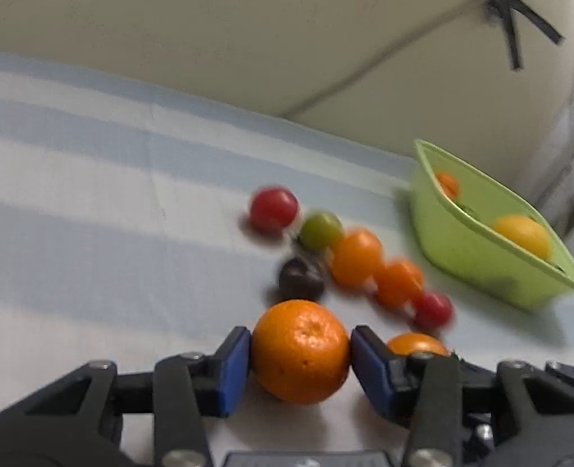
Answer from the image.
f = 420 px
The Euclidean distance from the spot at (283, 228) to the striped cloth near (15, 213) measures 150 millimeters.
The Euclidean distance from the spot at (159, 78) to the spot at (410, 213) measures 286 millimeters.
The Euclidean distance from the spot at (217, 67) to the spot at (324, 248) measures 258 millimeters.
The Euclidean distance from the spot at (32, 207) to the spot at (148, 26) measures 256 millimeters.
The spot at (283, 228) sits 246 millimeters from the camera.
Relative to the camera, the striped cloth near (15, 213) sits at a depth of 175 millimeters.
